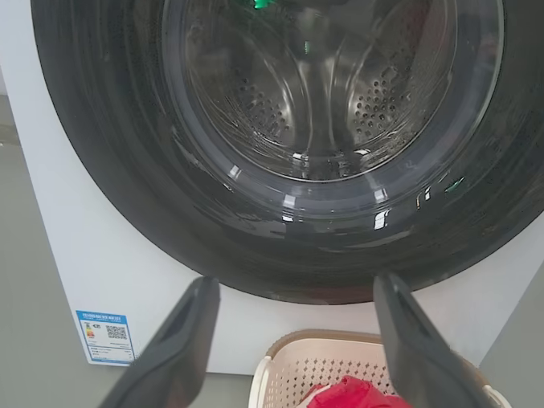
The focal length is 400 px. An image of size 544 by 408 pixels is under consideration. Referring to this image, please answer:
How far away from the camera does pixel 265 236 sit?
413 millimetres

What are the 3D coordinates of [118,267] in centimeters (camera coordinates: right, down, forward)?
(-18.4, 7.7, 48.4)

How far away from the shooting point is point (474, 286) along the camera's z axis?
46.2cm

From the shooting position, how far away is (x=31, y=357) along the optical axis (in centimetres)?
60.3

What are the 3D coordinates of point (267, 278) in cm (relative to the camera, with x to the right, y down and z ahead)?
(-0.4, 8.1, 42.2)

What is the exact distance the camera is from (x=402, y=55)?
36.0 centimetres

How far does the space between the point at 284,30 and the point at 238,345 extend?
40.4 centimetres

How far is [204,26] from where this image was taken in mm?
356

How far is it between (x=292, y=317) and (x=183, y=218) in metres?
0.208

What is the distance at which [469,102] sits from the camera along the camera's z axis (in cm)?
34.8

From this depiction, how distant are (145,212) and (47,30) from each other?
6.67 inches

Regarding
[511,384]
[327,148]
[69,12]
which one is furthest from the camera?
[511,384]

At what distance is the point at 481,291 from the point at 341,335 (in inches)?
7.27

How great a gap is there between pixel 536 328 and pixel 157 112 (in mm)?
761

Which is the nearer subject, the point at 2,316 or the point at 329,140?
the point at 329,140

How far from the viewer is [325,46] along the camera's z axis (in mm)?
367

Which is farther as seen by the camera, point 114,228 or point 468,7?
point 114,228

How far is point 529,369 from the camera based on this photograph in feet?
2.035

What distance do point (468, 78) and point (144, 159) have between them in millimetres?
300

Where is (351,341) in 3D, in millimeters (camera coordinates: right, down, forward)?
(106, 183, 509)

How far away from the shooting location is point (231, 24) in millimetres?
361

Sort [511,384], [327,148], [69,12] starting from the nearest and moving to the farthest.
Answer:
1. [69,12]
2. [327,148]
3. [511,384]

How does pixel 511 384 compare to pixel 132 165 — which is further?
pixel 511 384
